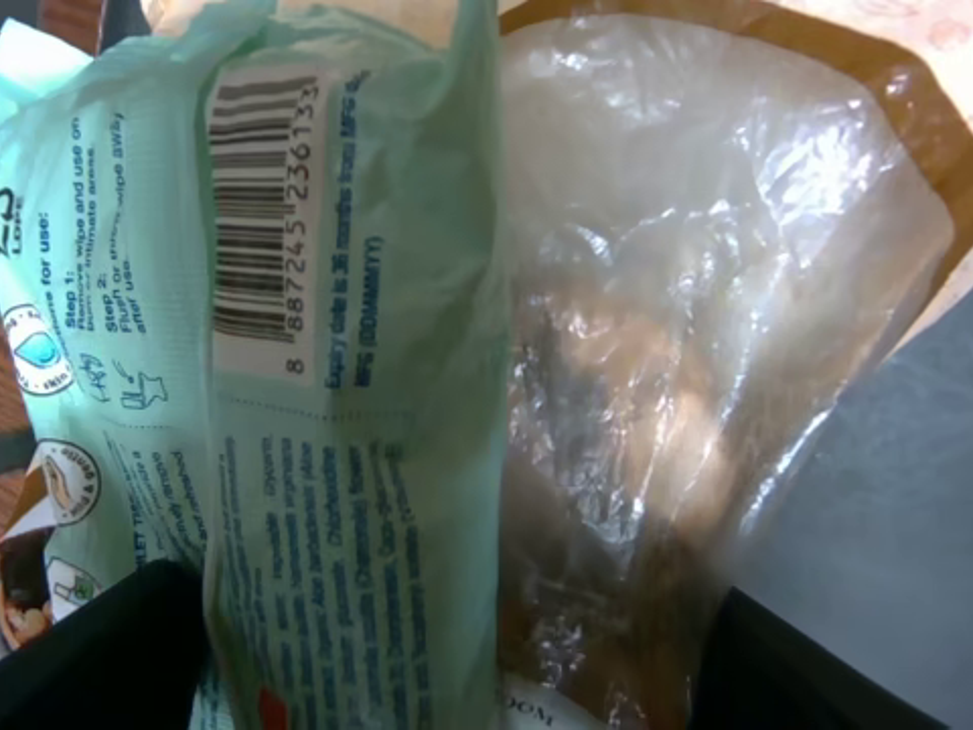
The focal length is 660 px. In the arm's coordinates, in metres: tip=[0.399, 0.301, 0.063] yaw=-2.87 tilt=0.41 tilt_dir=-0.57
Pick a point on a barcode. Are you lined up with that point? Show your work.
Barcode: at (260, 120)
Going straight down, the gripper lands at: (420, 599)
Offset right in the image ≈ -0.011 m
Offset up in the image ≈ 0.062 m
Image right, in the arm's axes = (cos(yaw), sin(yaw)) = (cos(-2.87), sin(-2.87)) = (-0.963, -0.268)
Image up, in the arm's axes = (-sin(yaw), cos(yaw)) = (0.268, -0.963)
Move = offset right × image right + offset up × image up = -0.011 × (-0.963, -0.268) + 0.062 × (0.268, -0.963) = (0.027, -0.057) m
Goal = tip + move = (0.399, 0.301) + (0.027, -0.057) = (0.426, 0.244) m
Length of the move = √(0.027² + (-0.057)²) = 0.063 m
Lined up (within 0.02 m)? 0.063 ≥ 0.02, so no
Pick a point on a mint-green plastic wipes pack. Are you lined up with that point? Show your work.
Mint-green plastic wipes pack: at (238, 173)
Going straight down, the gripper lands at: (420, 599)
Offset right in the image ≈ -0.014 m
Offset up in the image ≈ 0.057 m
Image right, in the arm's axes = (cos(yaw), sin(yaw)) = (cos(-2.87), sin(-2.87)) = (-0.963, -0.268)
Image up, in the arm's axes = (-sin(yaw), cos(yaw)) = (0.268, -0.963)
Move = offset right × image right + offset up × image up = -0.014 × (-0.963, -0.268) + 0.057 × (0.268, -0.963) = (0.029, -0.051) m
Goal = tip + move = (0.399, 0.301) + (0.029, -0.051) = (0.428, 0.250) m
Length of the move = √(0.029² + (-0.051)²) = 0.059 m
Lined up (within 0.02 m)? 0.059 ≥ 0.02, so no
